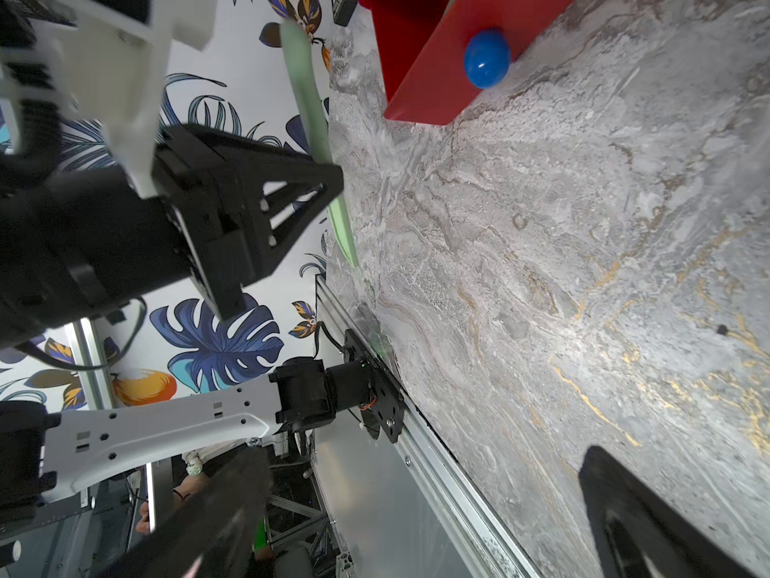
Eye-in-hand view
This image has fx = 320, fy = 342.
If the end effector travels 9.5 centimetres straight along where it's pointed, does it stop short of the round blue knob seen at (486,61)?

yes

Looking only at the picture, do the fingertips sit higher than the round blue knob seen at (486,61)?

No.

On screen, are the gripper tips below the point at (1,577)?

No.

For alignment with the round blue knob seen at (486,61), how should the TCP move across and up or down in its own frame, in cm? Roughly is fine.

Move 4 centimetres to the right and 11 centimetres up.

